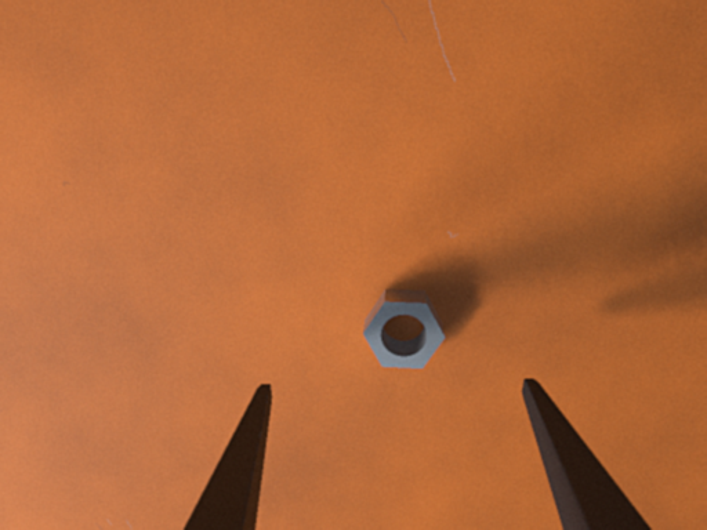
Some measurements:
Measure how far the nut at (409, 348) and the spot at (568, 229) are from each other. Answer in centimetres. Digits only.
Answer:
5.4
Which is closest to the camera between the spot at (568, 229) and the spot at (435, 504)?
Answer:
spot at (568, 229)
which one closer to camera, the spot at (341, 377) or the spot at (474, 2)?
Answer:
spot at (474, 2)
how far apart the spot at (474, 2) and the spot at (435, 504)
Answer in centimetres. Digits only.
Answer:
14.7
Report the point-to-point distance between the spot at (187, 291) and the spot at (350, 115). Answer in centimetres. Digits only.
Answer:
6.9
